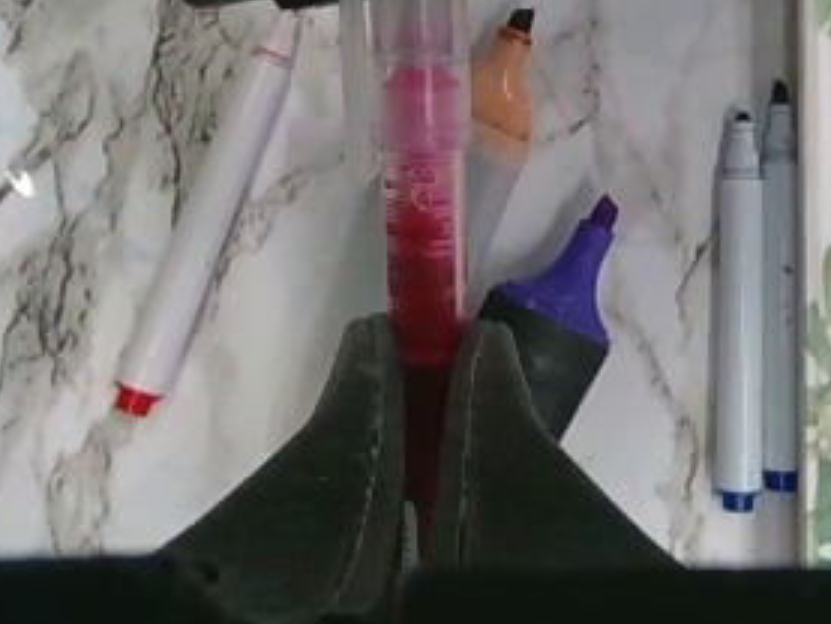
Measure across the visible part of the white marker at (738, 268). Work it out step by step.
Physical span ~ 8.4 cm
Edge pixels: (738, 115), (738, 511)
Span in pixels = 511 - 115 = 396 px
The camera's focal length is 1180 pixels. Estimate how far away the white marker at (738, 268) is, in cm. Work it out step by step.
Depth = focal length * physical span / span in pixels = 1180 * 8.4 / 396 = 25.0 cm
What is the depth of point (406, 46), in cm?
12.9
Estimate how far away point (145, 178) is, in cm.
22.6
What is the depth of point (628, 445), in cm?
25.2
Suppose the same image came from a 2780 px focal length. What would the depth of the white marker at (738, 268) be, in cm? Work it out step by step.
Depth = focal length * physical span / span in pixels = 2780 * 8.4 / 396 = 59.0 cm
